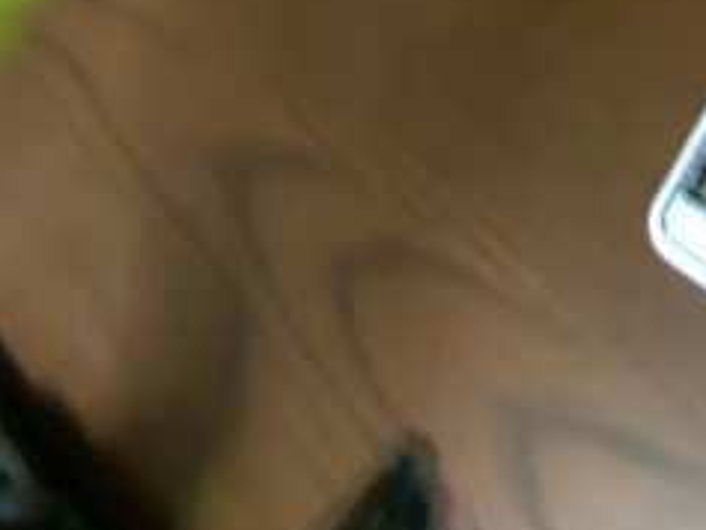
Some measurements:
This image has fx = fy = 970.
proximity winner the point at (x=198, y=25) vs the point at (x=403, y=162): the point at (x=403, y=162)
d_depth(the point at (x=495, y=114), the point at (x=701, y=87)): 5.8 cm
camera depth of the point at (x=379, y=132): 42.5 cm
